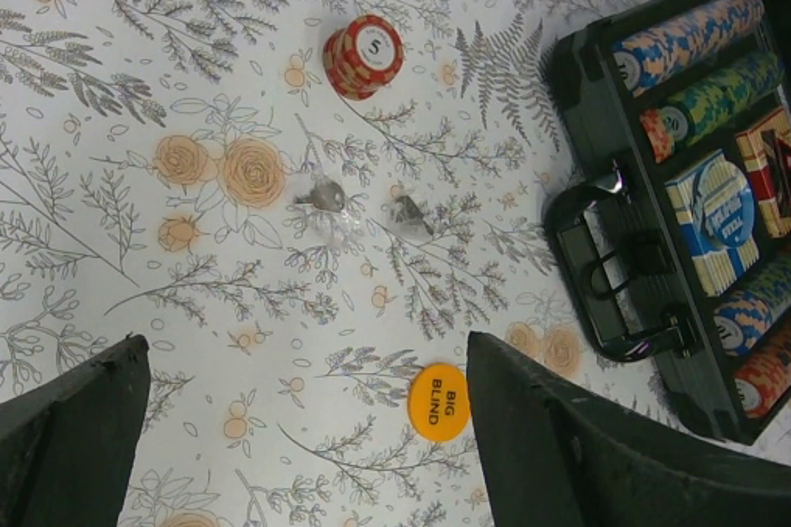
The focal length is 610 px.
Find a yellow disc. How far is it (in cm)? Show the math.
Pixel: (440, 395)
Opposite edges: (439, 364), (439, 440)
Size in the image = 440 - 364 = 76 px
True size ≈ 4.7 cm
Depth = focal length × true size / size in the image = 610 × 4.7 / 76 = 37.7 cm
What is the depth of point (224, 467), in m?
0.32
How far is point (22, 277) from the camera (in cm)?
28.2
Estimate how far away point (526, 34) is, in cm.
44.9
